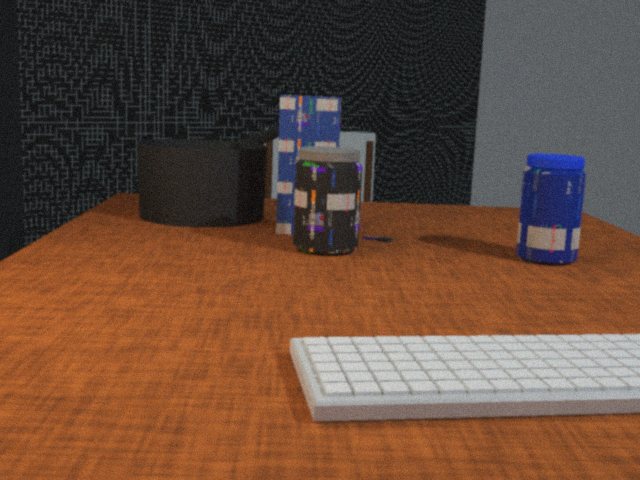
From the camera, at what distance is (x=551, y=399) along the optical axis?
509 millimetres

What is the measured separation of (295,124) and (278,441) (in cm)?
68.3

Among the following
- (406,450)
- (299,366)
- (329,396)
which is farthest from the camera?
(299,366)

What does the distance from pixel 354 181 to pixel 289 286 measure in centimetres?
20.6

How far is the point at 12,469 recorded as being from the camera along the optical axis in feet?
1.360

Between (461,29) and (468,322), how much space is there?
5435 mm

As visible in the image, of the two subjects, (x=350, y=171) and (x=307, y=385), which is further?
(x=350, y=171)

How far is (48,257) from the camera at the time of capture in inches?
35.84

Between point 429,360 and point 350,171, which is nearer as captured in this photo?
point 429,360

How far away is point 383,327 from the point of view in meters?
0.692

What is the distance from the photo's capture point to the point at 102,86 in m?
3.889

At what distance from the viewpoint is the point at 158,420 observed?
48.2 centimetres

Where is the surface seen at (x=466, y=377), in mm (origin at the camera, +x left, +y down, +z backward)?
(-100, 94, -530)

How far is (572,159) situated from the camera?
3.122 feet

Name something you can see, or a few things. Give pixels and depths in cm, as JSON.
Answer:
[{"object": "pot", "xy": [203, 181], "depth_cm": 112.7}, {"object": "keyboard", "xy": [467, 376], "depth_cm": 53.2}]

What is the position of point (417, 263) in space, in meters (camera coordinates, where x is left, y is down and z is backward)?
(-0.120, 0.029, -0.960)

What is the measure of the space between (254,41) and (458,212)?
3.353m

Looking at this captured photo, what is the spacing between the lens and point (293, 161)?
1.093 m
